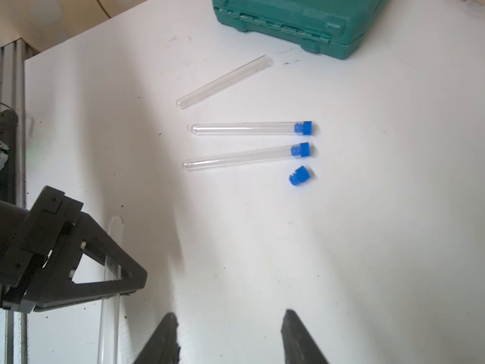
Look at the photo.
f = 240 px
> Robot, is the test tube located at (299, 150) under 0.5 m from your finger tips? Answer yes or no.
Yes.
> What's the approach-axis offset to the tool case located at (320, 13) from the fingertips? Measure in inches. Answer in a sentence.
The approach-axis offset between the TCP and the tool case located at (320, 13) is 12.8 in.
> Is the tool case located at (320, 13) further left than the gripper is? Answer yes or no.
No.
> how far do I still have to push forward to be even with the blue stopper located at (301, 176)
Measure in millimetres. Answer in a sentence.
The along-axis distance from the fingertips to the blue stopper located at (301, 176) works out to 197 mm.
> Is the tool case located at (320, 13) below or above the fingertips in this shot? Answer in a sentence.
The tool case located at (320, 13) appears above the fingertips in the shot.
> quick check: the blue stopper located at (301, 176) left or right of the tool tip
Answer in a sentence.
From the hand's current position, the blue stopper located at (301, 176) is to the right.
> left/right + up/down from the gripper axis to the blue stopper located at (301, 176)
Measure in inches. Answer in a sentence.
The sideways and vertical offset from the gripper's axis to the blue stopper located at (301, 176) is 3.5 in right and 1.0 in down.
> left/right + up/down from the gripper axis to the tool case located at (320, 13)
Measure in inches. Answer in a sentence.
The in-plane displacement from the gripper axis to the tool case located at (320, 13) amounts to 4.9 in right and 5.4 in up.
